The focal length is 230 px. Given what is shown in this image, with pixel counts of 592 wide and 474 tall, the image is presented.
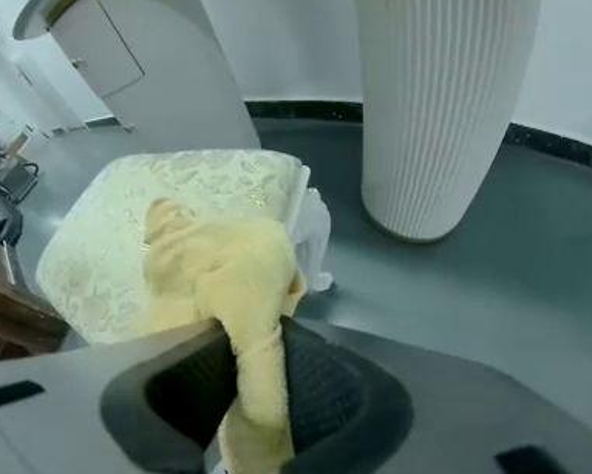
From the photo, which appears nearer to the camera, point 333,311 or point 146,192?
point 146,192

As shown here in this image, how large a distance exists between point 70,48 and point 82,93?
1.85 m

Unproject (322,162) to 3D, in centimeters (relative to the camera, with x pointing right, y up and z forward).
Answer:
(9.6, 25.8, 79.5)

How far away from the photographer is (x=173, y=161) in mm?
249

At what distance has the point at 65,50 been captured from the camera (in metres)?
0.27

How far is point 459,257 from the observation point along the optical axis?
0.56 metres

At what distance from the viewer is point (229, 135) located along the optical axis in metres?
0.65

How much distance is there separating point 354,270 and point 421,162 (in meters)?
0.32

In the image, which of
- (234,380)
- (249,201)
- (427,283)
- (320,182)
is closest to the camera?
(234,380)

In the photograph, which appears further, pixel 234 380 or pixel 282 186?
pixel 282 186

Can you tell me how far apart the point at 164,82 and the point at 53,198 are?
5.629 feet

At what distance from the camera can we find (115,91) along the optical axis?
393 millimetres

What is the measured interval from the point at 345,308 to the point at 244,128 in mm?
615

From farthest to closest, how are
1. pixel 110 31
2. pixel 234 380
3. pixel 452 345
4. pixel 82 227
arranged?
pixel 452 345 > pixel 110 31 > pixel 82 227 > pixel 234 380

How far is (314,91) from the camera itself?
2.632 ft

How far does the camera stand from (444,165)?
14.48 inches

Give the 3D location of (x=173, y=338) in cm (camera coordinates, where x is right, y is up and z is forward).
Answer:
(-4.6, -4.1, 8.0)

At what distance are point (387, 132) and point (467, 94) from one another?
16.1cm

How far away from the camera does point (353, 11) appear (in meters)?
0.50

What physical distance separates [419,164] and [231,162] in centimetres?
34.1

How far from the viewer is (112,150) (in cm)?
128.5

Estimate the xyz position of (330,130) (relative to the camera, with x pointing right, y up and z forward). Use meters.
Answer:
(0.144, 0.418, 0.867)

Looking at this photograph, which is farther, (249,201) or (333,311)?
(333,311)
